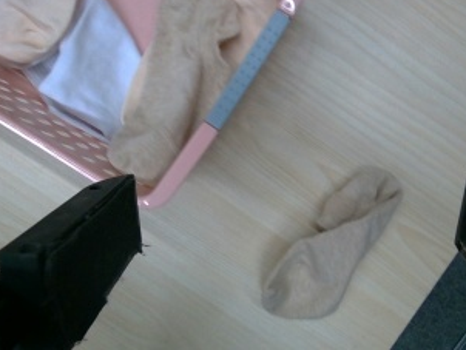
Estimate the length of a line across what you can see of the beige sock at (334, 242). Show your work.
Real size ≈ 15.0 cm
Endpoints: (285, 317), (383, 171)
Size in pixels = √((383 - 285)² + (317 - 171)²) = 176 px
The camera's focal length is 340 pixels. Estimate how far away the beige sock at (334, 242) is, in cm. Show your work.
Depth = focal length · real size / size in pixels = 340 · 15.0 / 176 = 29.0 cm
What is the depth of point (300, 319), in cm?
28.9
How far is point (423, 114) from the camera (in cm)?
28.4
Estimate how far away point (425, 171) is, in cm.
28.6
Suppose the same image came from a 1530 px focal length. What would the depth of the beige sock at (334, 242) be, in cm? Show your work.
Depth = focal length · real size / size in pixels = 1530 · 15.0 / 176 = 130.4 cm
